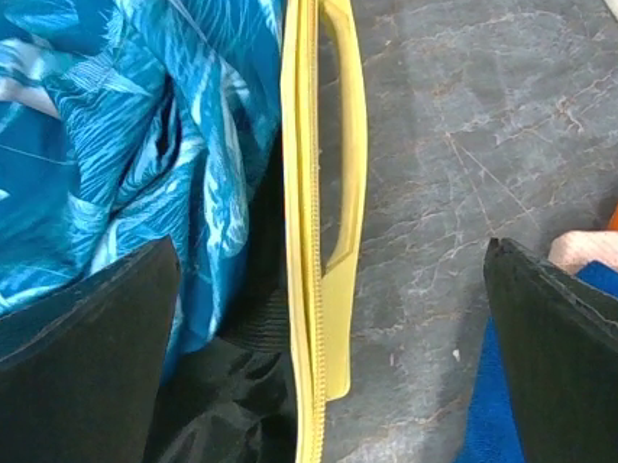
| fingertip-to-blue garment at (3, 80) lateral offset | 145 mm left |
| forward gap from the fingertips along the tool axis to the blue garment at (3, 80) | 126 mm |
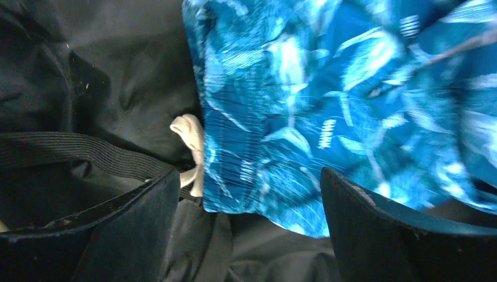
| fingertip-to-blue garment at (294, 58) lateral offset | 31 mm right |
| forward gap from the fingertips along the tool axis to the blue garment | 72 mm |
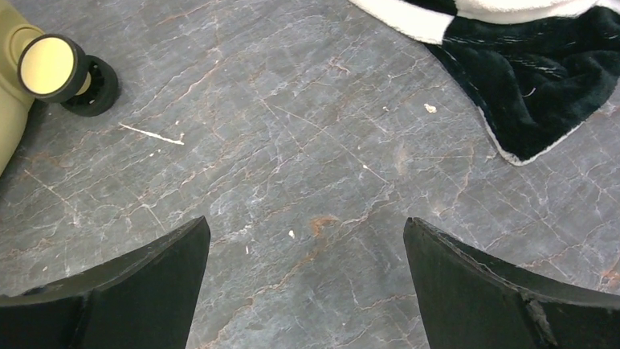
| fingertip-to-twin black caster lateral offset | 183 mm left |
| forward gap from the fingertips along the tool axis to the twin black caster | 150 mm |
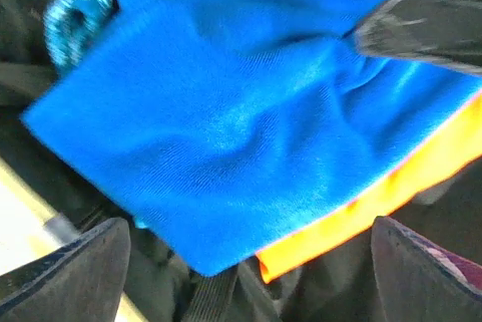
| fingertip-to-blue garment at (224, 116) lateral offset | 12 mm left |
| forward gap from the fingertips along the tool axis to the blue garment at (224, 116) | 75 mm |
